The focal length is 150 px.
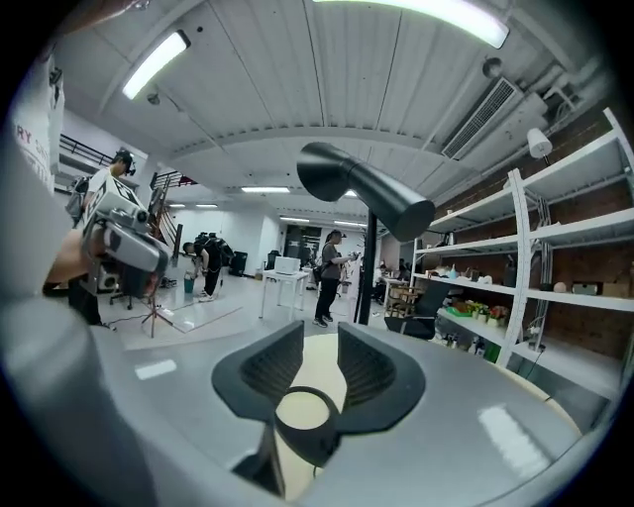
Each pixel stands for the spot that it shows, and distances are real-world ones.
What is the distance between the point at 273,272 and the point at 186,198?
543.5 centimetres

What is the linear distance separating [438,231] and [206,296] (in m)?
4.69

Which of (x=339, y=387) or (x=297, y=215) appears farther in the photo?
(x=297, y=215)

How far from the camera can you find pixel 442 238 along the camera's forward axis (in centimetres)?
248.0

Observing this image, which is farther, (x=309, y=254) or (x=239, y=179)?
(x=309, y=254)

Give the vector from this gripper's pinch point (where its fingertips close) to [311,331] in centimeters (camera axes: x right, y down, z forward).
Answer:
(-13.1, 119.1, 202.3)

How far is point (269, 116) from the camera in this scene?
1.58 m

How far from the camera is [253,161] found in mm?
2721

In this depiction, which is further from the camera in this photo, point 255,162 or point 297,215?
point 297,215

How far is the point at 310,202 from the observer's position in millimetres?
4428

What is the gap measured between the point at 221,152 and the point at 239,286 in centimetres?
324.8

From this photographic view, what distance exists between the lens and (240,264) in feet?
16.15

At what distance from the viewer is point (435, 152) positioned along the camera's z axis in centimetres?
154.8

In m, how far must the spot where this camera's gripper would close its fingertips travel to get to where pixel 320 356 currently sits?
0.48

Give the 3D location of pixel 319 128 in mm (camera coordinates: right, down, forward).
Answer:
(-15, -1700, 1738)

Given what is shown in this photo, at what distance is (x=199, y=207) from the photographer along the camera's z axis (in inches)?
189.91

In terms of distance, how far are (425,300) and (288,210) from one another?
4518mm

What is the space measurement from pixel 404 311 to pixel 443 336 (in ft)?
3.91

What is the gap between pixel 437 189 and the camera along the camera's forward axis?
8.849 ft

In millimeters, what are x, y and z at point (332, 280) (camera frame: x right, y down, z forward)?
(194, 496, 2403)

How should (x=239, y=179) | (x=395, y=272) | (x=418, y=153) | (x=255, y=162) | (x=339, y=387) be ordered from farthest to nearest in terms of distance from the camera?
(x=395, y=272)
(x=239, y=179)
(x=255, y=162)
(x=418, y=153)
(x=339, y=387)

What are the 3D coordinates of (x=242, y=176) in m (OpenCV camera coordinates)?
(-2.005, -1.889, 3.349)

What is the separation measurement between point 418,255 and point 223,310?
3.69 meters

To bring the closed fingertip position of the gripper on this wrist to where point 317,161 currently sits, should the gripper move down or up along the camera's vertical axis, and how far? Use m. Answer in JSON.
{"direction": "up", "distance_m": 0.214}

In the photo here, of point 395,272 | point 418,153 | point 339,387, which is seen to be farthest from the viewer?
point 395,272

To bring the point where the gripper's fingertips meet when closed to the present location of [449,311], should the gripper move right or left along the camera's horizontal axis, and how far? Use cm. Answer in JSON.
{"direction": "right", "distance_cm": 159.3}

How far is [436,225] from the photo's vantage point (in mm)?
2036
